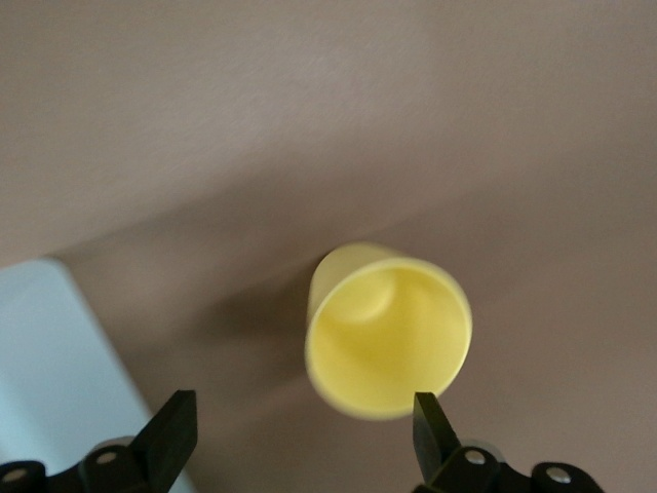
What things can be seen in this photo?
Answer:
Yellow cup, pale blue flat object, black gripper fingers
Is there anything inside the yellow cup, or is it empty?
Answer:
Empty
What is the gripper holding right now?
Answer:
The gripper isn't holding anything; its fingers are apart.
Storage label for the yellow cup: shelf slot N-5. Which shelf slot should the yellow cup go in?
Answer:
The yellow cup should go in shelf slot N-5.
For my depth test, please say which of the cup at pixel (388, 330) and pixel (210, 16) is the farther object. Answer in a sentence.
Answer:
The cup at pixel (388, 330) is further away.
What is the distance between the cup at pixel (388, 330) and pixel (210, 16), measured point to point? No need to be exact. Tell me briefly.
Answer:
Somewhere around 20 centimeters.
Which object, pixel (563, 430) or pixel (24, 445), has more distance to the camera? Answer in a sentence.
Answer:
Pixel (563, 430) is more distant.
